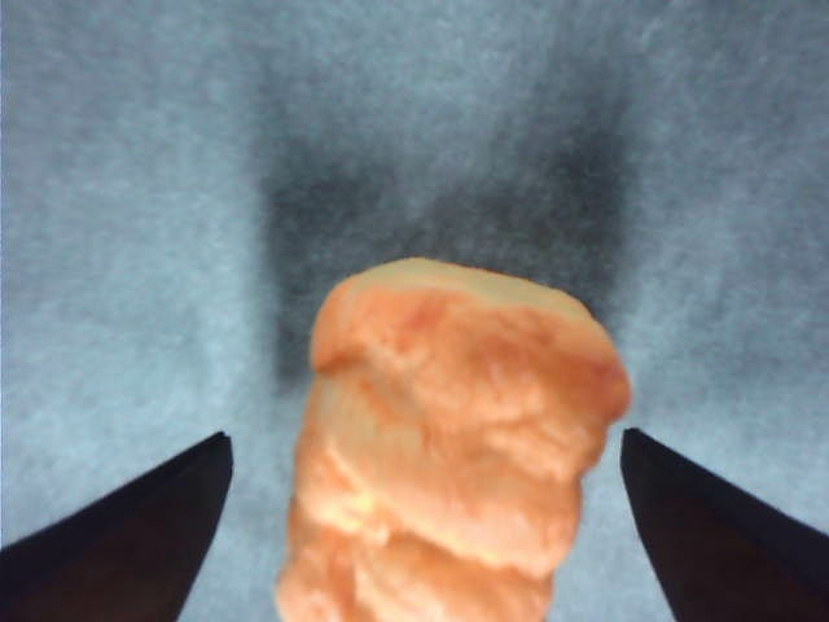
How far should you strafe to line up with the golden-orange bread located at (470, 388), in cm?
0.6 right

